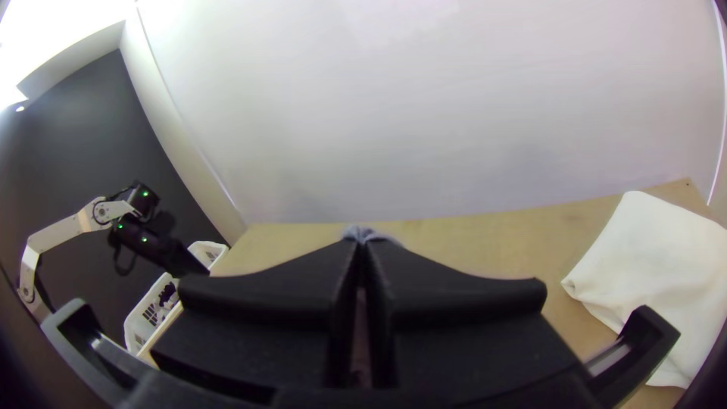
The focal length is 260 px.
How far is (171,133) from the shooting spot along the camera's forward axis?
1.13 meters

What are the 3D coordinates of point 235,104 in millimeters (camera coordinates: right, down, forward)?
(-417, -222, 749)

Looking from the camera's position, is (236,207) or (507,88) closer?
(507,88)

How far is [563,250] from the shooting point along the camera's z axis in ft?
0.94

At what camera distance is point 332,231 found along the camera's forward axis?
60.4 cm

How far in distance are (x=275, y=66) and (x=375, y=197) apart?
0.44m

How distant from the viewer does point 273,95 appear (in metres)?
0.65

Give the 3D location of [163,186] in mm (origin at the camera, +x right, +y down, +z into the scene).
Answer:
(-1277, 83, 1292)

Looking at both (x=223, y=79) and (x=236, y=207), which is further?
(x=236, y=207)

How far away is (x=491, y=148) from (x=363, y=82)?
297 millimetres

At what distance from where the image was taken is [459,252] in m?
0.39

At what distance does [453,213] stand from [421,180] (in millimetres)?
120

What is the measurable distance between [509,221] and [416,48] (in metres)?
0.35

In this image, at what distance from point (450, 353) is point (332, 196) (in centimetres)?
75.3

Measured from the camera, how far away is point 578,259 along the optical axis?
25.6cm

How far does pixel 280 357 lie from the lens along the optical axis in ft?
0.10

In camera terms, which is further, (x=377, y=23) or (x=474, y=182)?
(x=474, y=182)

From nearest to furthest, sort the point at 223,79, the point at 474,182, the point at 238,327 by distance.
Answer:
the point at 238,327
the point at 474,182
the point at 223,79

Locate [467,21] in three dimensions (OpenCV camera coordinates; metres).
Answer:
(0.178, -0.262, 0.367)

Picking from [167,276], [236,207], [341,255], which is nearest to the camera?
[341,255]

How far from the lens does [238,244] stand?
2.491 ft

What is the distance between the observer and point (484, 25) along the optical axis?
358 millimetres

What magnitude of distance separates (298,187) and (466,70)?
61.3 centimetres
